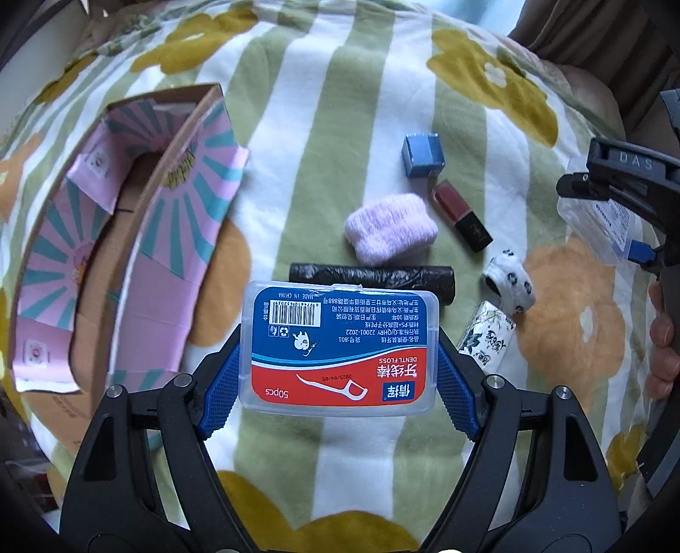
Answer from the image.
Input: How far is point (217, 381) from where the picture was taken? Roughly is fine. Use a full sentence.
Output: The distance from the camera to point (217, 381) is 8 centimetres.
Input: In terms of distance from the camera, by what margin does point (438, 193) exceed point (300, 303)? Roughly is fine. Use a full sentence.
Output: Along the viewing axis, point (438, 193) lies beyond point (300, 303) by 17 centimetres.
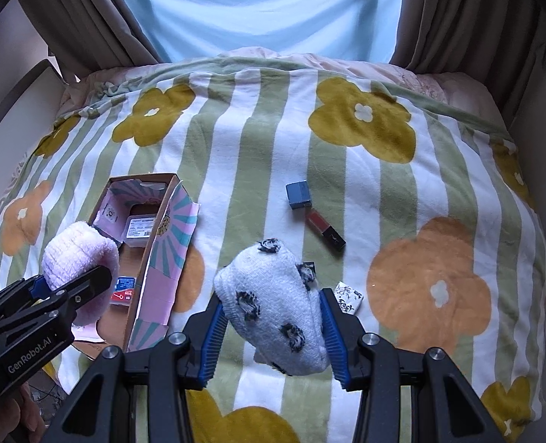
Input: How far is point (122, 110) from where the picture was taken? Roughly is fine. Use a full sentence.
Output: The distance from the camera to point (122, 110) is 60 centimetres.
